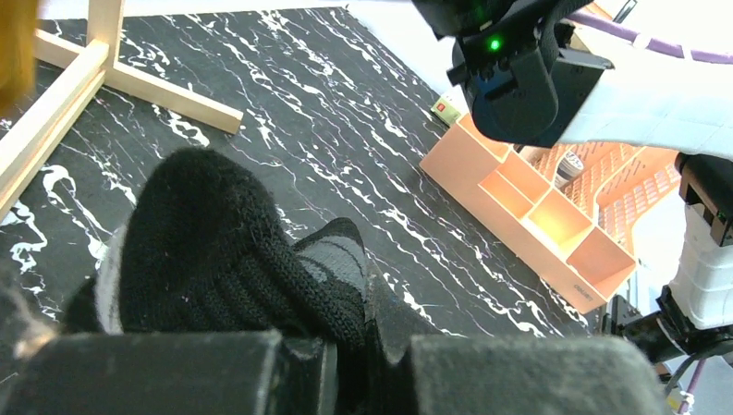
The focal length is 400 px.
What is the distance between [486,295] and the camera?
491mm

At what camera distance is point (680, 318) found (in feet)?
1.661

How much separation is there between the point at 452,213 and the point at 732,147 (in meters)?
0.321

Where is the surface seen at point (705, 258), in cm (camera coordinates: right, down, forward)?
(33.9, 5.1, 39.8)

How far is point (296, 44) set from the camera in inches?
25.03

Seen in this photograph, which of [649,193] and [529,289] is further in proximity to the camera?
[649,193]

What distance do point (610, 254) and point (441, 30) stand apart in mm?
505

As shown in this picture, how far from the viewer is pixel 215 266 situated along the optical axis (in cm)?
8.0

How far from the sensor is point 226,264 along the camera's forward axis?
0.260ft

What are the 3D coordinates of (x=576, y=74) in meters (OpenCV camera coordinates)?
(0.116, -0.073, 0.222)

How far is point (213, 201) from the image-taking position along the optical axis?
0.086 metres

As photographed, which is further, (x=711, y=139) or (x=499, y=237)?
(x=499, y=237)

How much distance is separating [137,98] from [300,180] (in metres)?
0.182

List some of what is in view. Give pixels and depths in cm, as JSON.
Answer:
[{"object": "black sock", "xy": [207, 250], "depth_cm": 8.2}, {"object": "marbled table", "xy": [346, 102], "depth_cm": 60.4}]

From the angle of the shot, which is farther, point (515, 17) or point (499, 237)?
point (499, 237)

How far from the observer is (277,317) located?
0.255ft

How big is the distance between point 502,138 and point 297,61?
0.441m

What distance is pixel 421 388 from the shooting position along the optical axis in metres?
0.032
